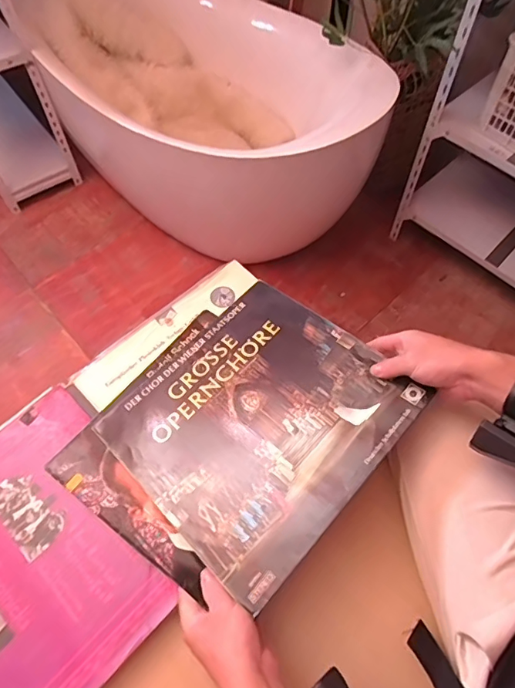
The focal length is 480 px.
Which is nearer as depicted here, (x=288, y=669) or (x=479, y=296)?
(x=288, y=669)

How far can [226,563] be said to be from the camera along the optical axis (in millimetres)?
520

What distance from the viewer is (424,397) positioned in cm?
55.7

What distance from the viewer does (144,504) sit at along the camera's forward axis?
0.591m

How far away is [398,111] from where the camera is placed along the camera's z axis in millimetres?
1529

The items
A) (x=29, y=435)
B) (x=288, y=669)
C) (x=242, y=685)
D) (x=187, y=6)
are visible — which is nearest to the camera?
(x=242, y=685)

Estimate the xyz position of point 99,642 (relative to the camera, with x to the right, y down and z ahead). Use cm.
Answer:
(-17.1, 32.2, 53.7)

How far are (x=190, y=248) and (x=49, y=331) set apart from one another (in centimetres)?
56.1

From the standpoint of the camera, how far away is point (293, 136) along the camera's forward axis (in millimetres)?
1704

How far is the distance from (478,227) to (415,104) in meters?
0.445

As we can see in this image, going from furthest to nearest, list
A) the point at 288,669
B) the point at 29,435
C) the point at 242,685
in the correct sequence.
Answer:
the point at 29,435
the point at 288,669
the point at 242,685

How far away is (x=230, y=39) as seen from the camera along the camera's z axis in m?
1.651

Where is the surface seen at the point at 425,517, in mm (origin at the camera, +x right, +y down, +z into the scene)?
(199, 205, 571)

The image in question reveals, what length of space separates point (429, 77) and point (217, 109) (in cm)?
81.6

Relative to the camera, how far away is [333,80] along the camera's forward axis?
1483 millimetres

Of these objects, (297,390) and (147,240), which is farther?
(147,240)

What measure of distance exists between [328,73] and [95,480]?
4.673 ft

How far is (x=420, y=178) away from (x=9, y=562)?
1583mm

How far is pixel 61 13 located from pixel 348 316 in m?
1.424

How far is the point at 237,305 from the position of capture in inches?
28.13

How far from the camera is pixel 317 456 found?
0.560 metres

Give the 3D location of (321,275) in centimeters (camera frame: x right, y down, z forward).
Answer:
(24.6, -26.1, 179.7)

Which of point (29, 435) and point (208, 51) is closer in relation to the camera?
point (29, 435)
